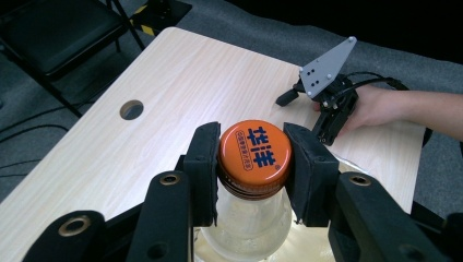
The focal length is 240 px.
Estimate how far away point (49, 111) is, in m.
1.277
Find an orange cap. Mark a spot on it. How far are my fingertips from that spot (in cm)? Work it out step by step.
Where the fingertips would meet: at (253, 144), depth ≈ 11.2 cm
Orange cap: at (254, 154), depth ≈ 8.8 cm
Forward = object depth − fingertip depth = 8.8 − 11.2 = -2.4 cm
Right of the fingertips ≈ -0.2 cm
Down from the fingertips ≈ 0.2 cm
Distance = √(forward² + right² + down²) = √((-2.4)² + (-0.2)² + 0.2²) = 2.4 cm
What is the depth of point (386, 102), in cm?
35.4
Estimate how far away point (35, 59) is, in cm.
87.3
